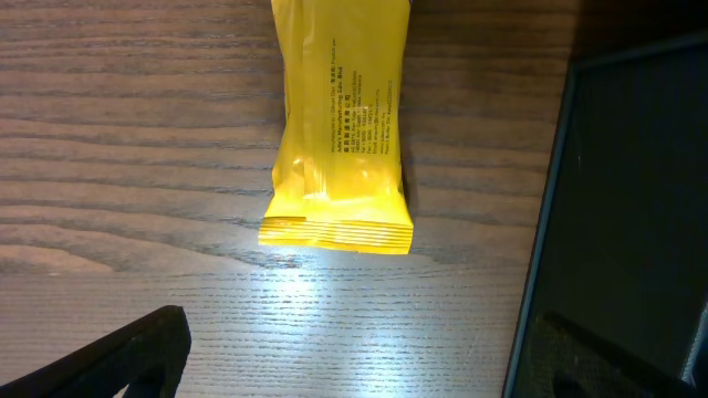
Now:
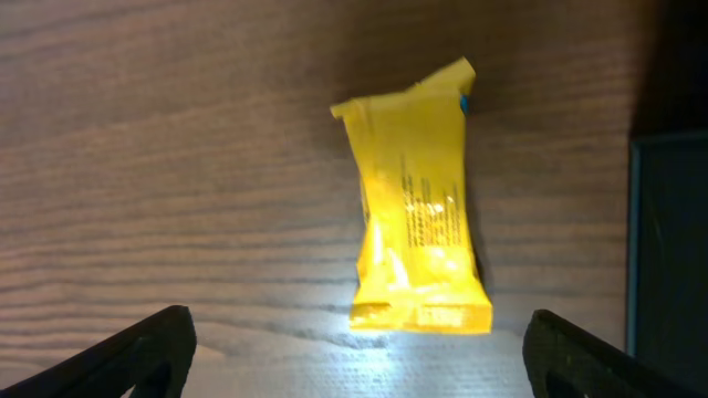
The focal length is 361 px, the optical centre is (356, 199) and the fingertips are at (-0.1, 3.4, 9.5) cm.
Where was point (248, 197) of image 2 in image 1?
[146, 83]
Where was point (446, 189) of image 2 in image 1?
[379, 89]
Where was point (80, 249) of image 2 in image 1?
out of view
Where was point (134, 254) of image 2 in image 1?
out of view
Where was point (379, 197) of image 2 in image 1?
[303, 89]
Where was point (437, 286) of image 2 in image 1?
[358, 201]
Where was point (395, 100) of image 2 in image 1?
out of view
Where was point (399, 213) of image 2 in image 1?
[324, 110]
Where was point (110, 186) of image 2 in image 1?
out of view
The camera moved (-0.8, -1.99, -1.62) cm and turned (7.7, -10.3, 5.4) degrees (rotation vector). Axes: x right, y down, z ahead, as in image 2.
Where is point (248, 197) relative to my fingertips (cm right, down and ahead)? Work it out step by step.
Match in image 1: (146, 83)
Lens distortion: small
With the camera's turn undone = (146, 83) rotated by (-7.7, 10.3, -5.4) degrees = (223, 157)
Parallax in y = 157 − 197 = -40 px
Pixels from centre = 157 − 199 = -42 px
Depth = (focal length × move down − pixels from centre × move ahead) / parallax = (361 × (-1.99) − (-42) × (-1.62)) / (-40) = (-718.39 − 68.04) / (-40) = -786.43 / (-40) = 19.7 cm
Right of the camera = (x − centre x) × depth / focal length = (248 − 356) × 19.7 / 361 = -5.9 cm
Down from the camera = (y − centre y) × depth / focal length = (197 − 199) × 19.7 / 361 = -0.1 cm
Offset = (right, down, depth) − fingertips = (-5.9, -0.1, 19.7) − (-0.1, 3.4, 9.5) = (-5.8, -3.5, 10.2) cm
Is that point where the fingertips would close? no
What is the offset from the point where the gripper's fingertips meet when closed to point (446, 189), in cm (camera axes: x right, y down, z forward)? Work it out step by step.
Match in image 1: (379, 89)
Lens distortion: small
With the camera's turn undone = (379, 89) rotated by (-7.7, 10.3, -5.4) degrees = (436, 134)
Parallax in y = 134 − 189 = -55 px
Pixels from centre = 134 − 199 = -65 px
Depth = (focal length × move down − pixels from centre × move ahead) / parallax = (361 × (-1.99) − (-65) × (-1.62)) / (-55) = (-718.39 − 105.3) / (-55) = -823.69 / (-55) = 15.0 cm
Right of the camera = (x − centre x) × depth / focal length = (446 − 356) × 15.0 / 361 = 3.7 cm
Down from the camera = (y − centre y) × depth / focal length = (189 − 199) × 15.0 / 361 = -0.4 cm
Offset = (right, down, depth) − fingertips = (3.7, -0.4, 15.0) − (-0.1, 3.4, 9.5) = (3.8, -3.8, 5.5) cm
Is that point where the fingertips would close? no
